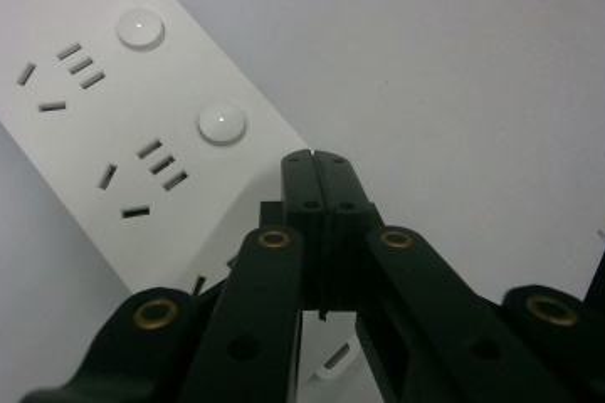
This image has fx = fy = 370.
Input: open gripper how much for the round switch near 220,123?
Output: 1.4 cm.
Input: What is the distance between the camera and the round switch near 220,123?
Output: 11.3 cm.
